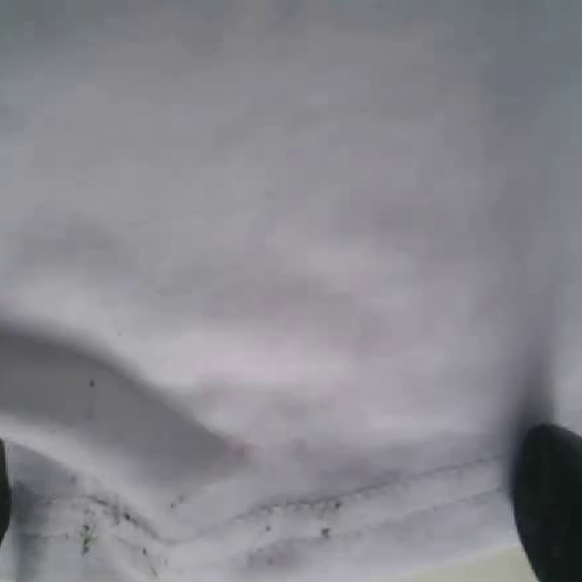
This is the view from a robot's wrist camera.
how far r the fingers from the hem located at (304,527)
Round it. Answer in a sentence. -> From the end effector fingertips to the hem located at (304,527) it is 2cm.
